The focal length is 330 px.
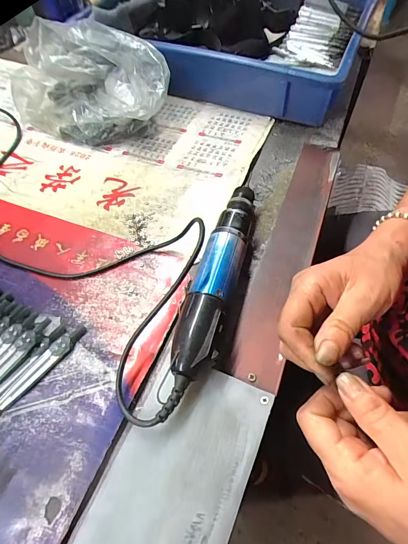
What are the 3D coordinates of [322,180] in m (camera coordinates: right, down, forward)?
(0.144, -0.111, 0.399)

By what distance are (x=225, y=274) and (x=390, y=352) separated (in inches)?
7.09

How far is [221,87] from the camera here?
49.3cm

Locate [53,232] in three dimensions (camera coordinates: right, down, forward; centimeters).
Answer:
(-17.0, -4.6, 38.0)

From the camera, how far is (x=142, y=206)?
394 mm

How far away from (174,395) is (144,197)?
241 mm

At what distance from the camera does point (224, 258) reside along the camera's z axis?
0.988 ft

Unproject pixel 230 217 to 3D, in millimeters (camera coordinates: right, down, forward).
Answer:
(26, -56, 334)

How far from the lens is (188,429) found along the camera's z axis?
0.843ft

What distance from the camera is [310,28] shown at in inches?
20.40

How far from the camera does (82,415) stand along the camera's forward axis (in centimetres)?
27.5

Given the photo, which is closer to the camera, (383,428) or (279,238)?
(383,428)

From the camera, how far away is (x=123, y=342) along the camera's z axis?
30.5 centimetres

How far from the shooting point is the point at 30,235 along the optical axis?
380 mm

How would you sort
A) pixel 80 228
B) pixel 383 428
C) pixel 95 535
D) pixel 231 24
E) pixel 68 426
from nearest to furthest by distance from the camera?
pixel 383 428
pixel 95 535
pixel 68 426
pixel 80 228
pixel 231 24

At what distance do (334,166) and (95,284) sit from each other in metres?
0.32

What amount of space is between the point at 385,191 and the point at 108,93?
0.96m

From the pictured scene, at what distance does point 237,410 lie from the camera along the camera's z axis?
0.26 m

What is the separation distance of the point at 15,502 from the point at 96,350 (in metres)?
0.12

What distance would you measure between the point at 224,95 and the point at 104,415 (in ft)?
1.55

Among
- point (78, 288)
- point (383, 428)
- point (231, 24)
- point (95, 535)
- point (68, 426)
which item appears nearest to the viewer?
point (383, 428)

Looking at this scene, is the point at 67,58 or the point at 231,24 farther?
the point at 231,24

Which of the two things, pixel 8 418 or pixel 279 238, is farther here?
pixel 279 238
